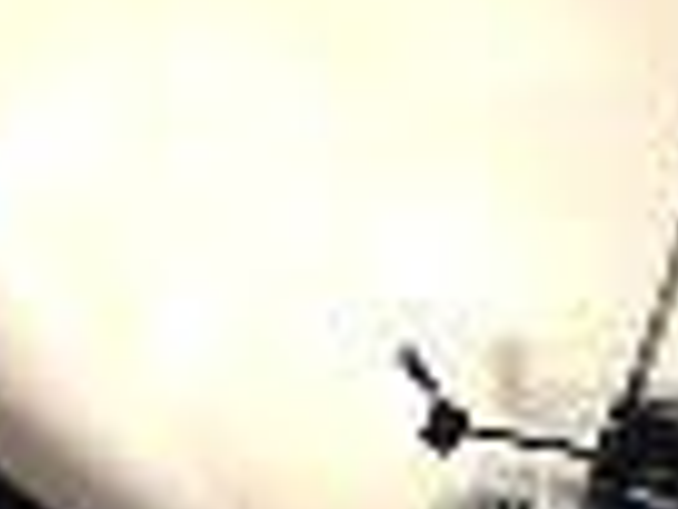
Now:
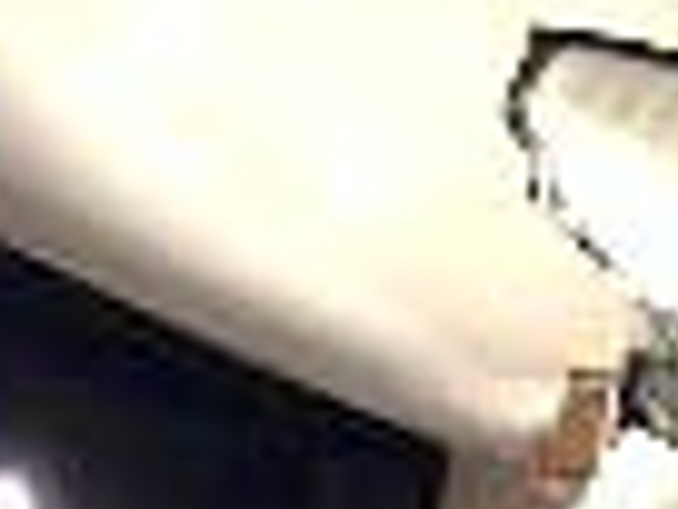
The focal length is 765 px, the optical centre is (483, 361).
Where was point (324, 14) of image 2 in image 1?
[211, 186]
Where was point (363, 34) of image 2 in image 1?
[242, 213]
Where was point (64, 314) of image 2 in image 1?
out of view
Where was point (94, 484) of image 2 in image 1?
out of view
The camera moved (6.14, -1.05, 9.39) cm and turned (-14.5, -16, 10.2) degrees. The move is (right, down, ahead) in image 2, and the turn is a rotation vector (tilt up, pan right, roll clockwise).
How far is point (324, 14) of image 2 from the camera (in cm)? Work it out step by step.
In image 1: (211, 186)
Lens distortion: too large to triangulate
Estimated depth ≈ 110.5 cm
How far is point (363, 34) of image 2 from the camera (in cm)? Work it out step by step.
In image 1: (242, 213)
Lens distortion: too large to triangulate
Estimated depth ≈ 114.7 cm
